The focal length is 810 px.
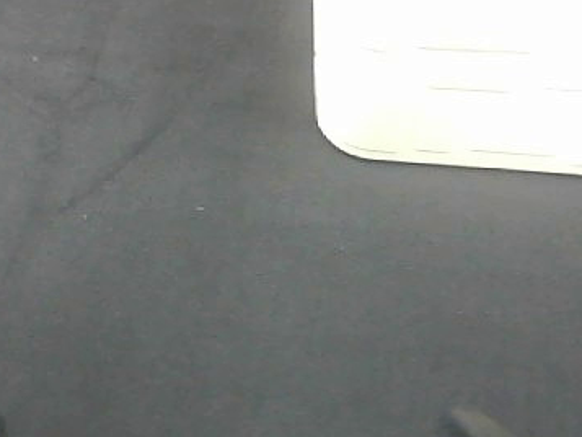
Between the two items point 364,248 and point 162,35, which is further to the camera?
point 162,35

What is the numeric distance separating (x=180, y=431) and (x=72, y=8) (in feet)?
0.92

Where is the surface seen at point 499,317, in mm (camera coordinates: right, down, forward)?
(93, 44, 374)

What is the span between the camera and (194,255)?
389mm

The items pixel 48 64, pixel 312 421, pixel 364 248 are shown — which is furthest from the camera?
pixel 48 64

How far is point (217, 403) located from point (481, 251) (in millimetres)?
145

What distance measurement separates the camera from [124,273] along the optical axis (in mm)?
382

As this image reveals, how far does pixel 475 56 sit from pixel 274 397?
0.17 metres

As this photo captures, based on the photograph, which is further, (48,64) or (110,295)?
(48,64)

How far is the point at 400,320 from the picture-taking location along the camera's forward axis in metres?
0.37

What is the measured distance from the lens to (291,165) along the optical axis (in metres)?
0.42

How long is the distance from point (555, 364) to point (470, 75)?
5.11 inches

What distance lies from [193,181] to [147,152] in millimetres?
32

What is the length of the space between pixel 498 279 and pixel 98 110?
22.7 cm

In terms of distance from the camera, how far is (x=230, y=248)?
392 millimetres

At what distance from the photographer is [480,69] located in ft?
1.20

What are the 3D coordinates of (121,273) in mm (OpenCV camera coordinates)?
(-81, 26, 382)

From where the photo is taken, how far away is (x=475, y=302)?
1.241 feet

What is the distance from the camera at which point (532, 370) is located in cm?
35.9

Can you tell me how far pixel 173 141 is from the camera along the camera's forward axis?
43.3 cm

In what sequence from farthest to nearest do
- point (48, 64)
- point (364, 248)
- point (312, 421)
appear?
1. point (48, 64)
2. point (364, 248)
3. point (312, 421)

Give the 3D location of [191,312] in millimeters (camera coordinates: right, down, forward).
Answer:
(-46, 43, 370)

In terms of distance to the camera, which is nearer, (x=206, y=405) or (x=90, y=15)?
(x=206, y=405)
